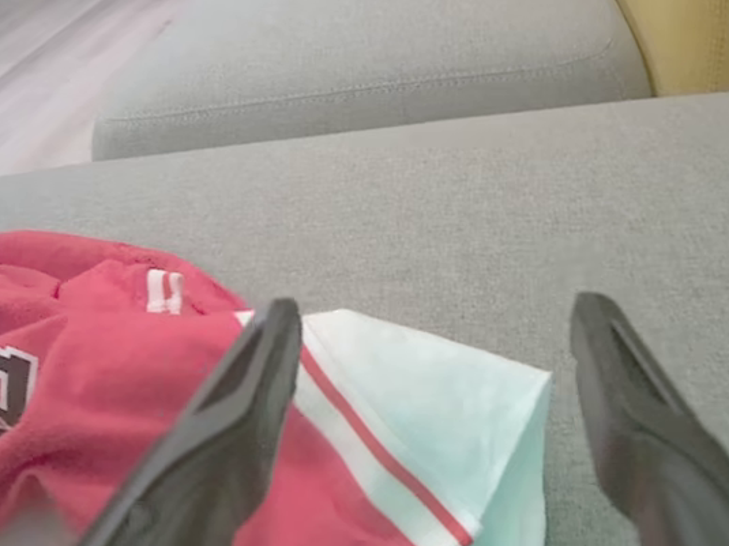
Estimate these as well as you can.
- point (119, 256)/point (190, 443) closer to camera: point (190, 443)
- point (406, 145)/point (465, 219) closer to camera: point (465, 219)
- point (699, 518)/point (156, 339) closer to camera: point (699, 518)
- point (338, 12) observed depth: 696 millimetres
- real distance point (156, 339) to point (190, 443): 125 millimetres
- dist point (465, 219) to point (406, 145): 109 millimetres
